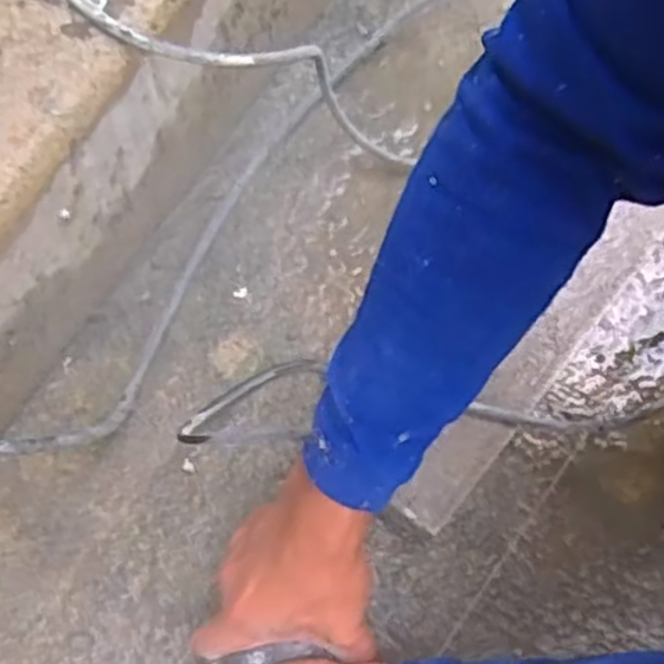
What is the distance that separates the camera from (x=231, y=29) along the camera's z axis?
568 mm

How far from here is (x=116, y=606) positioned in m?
0.543

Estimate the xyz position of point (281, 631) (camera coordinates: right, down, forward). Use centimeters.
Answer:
(-2.9, 17.0, 44.8)

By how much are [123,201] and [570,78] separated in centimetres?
34.1

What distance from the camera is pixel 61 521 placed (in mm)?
559

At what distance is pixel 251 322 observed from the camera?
24.35 inches

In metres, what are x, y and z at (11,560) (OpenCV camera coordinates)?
(-0.225, 0.160, 0.550)

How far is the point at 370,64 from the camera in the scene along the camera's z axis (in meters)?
0.688

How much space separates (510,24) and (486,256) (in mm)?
90

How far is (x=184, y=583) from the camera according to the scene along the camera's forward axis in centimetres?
54.9

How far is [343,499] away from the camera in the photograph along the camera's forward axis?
406 mm

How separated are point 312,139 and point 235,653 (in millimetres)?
399

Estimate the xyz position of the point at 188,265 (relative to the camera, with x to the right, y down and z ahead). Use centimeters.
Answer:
(-11.3, -5.0, 63.2)

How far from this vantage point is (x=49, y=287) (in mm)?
527

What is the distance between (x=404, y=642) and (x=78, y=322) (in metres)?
0.332

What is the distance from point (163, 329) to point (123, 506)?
134 mm

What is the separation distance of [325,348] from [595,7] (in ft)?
1.185

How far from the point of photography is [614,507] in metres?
0.580
